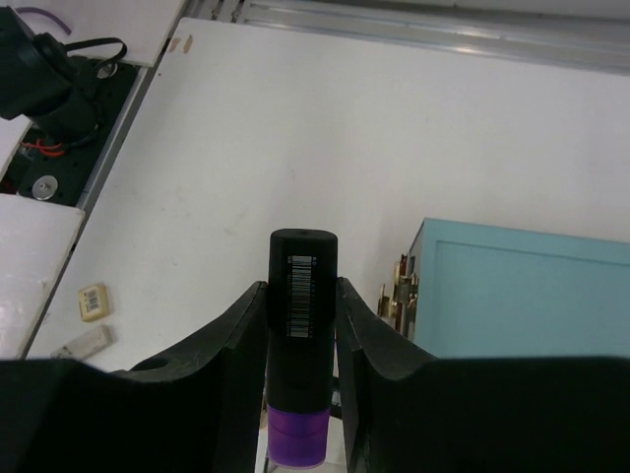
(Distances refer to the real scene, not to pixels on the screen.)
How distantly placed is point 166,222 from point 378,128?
0.842 ft

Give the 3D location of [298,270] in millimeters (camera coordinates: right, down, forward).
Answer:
(-6, 11, 135)

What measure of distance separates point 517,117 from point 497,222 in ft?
0.435

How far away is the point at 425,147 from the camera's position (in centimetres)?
42.9

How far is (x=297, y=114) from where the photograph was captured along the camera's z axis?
1.494 ft

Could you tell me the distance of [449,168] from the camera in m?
0.419

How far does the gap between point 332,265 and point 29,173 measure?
1.535 feet

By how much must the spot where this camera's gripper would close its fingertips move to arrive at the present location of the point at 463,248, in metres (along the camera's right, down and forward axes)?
(0.095, -0.013, 0.089)

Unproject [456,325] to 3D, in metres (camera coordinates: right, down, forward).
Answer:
(0.080, 0.050, 0.223)

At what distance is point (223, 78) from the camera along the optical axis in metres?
0.482

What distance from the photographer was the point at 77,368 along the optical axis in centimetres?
3.4

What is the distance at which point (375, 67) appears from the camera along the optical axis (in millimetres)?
471

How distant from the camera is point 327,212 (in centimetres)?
41.2

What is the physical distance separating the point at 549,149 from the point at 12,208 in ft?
1.976

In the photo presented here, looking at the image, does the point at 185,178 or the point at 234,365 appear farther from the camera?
the point at 185,178

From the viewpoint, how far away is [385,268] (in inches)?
15.23

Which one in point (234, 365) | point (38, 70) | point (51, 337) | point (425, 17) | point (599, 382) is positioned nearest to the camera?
point (599, 382)

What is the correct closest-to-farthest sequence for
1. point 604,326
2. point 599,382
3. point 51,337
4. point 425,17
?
point 599,382
point 604,326
point 51,337
point 425,17

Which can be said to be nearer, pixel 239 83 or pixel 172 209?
pixel 172 209

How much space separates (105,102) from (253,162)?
0.208m

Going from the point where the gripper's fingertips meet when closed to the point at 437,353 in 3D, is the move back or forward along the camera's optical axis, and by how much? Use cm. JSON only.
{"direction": "forward", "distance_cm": 6.9}

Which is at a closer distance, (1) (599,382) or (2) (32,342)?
(1) (599,382)

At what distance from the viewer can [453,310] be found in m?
0.226

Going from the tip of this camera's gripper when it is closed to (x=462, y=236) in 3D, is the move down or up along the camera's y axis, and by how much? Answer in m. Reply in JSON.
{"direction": "up", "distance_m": 0.021}

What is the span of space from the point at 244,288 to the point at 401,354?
1.067 ft

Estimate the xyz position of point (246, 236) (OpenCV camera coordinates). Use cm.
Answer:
(-7.4, -0.2, 40.8)

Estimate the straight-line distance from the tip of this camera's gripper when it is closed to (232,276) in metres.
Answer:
0.259
